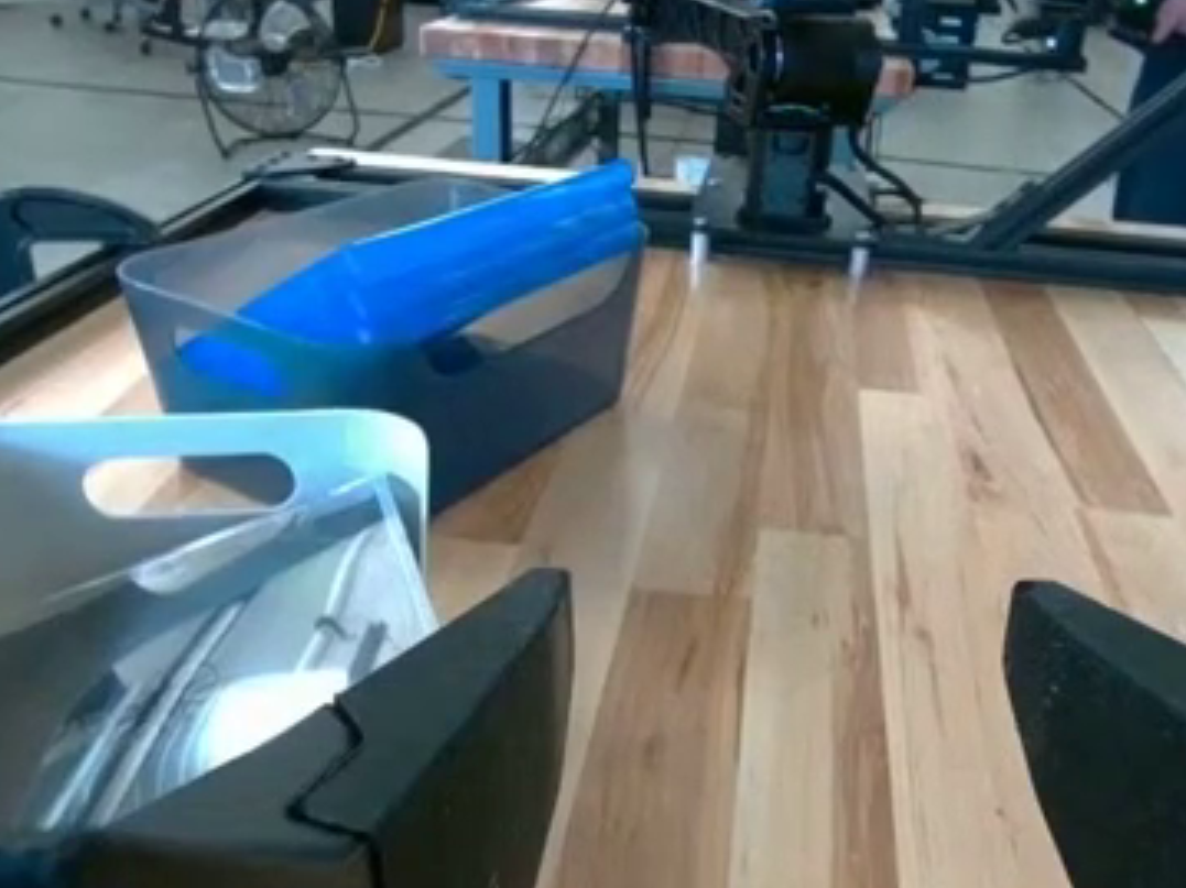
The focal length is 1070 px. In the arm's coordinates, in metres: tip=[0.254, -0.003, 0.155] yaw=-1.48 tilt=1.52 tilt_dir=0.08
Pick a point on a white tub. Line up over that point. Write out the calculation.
White tub: pixel (47, 470)
Going straight down, the gripper lands: below the picture
Offset right in the picture ≈ -0.197 m
Offset up in the picture ≈ 0.183 m
Picture right, in the arm's axes = (cos(yaw), sin(yaw)) = (cos(-1.48), sin(-1.48)) = (0.091, -0.996)
Picture up, in the arm's axes = (-sin(yaw), cos(yaw)) = (0.996, 0.091)
Move = offset right · picture right + offset up · picture up = -0.197 · (0.091, -0.996) + 0.183 · (0.996, 0.091) = (0.164, 0.213) m
Goal = tip + move = (0.254, -0.003) + (0.164, 0.213) = (0.418, 0.210) m
Length of the move = √(0.164² + 0.213²) = 0.269 m
Lined up before the move (within 0.02 m)? 0.269 ≥ 0.02, so no
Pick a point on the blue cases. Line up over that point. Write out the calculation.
Blue cases: pixel (447, 259)
Going straight down, the gripper lands: below the picture
Offset right in the picture ≈ -0.110 m
Offset up in the picture ≈ 0.309 m
Picture right, in the arm's axes = (cos(yaw), sin(yaw)) = (cos(-1.48), sin(-1.48)) = (0.091, -0.996)
Picture up, in the arm's axes = (-sin(yaw), cos(yaw)) = (0.996, 0.091)
Move = offset right · picture right + offset up · picture up = -0.110 · (0.091, -0.996) + 0.309 · (0.996, 0.091) = (0.298, 0.138) m
Goal = tip + move = (0.254, -0.003) + (0.298, 0.138) = (0.552, 0.135) m
Length of the move = √(0.298² + 0.138²) = 0.328 m
Lined up before the move (within 0.02 m)? 0.328 ≥ 0.02, so no
